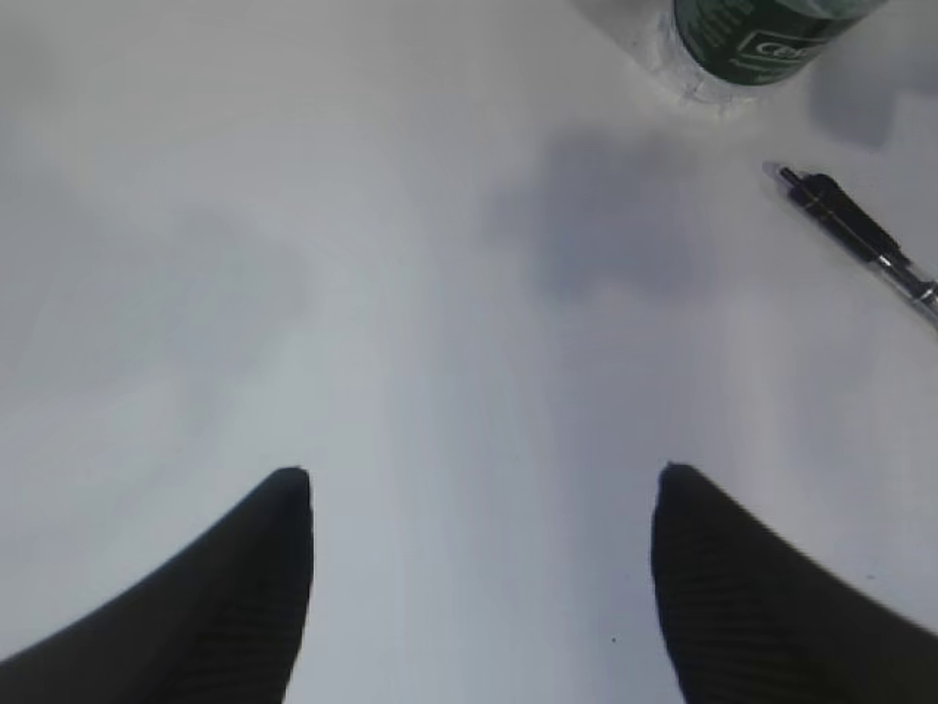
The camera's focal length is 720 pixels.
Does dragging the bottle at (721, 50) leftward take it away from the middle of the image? No.
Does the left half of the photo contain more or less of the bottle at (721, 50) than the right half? Less.
